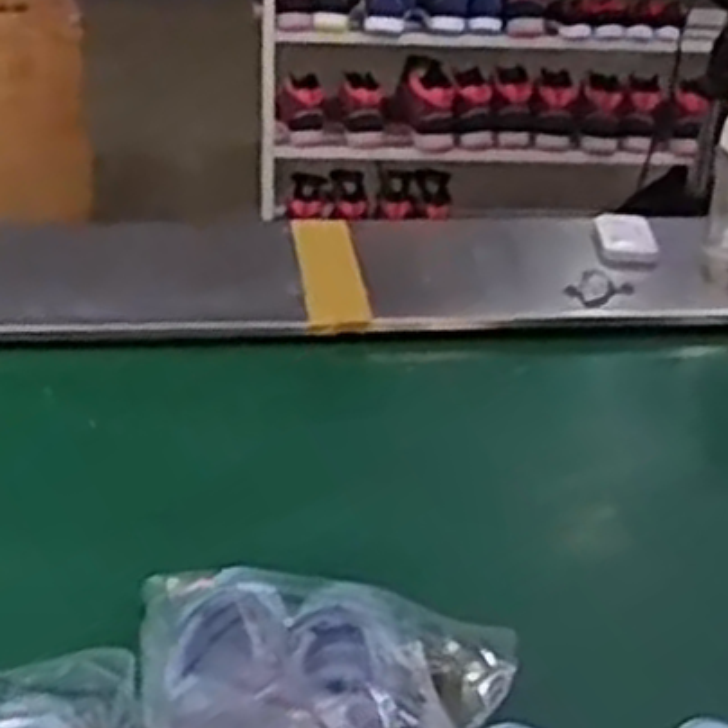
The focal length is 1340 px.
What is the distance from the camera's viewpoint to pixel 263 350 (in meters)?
1.214

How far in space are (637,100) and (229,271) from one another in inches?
56.88

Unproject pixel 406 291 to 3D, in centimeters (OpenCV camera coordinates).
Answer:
(4.2, -7.3, 133.1)

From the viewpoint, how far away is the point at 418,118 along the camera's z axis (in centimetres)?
257.0

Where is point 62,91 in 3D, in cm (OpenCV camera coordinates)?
(-60.3, -54.7, 267.7)

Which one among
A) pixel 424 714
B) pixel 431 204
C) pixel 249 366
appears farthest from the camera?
pixel 431 204

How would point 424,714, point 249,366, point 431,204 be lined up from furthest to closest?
1. point 431,204
2. point 249,366
3. point 424,714

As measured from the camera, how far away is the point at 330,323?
4.060 ft

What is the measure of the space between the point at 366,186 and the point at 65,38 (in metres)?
0.653

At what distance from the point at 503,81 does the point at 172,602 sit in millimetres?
1846

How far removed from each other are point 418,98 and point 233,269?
4.354ft

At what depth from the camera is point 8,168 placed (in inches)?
108.15

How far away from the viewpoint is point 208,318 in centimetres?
123.1

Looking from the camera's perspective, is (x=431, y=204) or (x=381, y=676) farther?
(x=431, y=204)

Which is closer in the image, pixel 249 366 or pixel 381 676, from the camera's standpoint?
pixel 381 676

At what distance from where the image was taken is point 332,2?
2.402 m

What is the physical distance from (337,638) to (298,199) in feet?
6.433

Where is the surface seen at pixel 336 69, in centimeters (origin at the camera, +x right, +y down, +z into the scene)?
(-5.2, -55.5, 250.5)

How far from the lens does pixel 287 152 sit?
260.9 centimetres

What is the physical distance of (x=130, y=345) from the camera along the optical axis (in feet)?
3.823

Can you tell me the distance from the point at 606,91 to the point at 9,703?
202.6 centimetres

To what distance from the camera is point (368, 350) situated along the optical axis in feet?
4.088
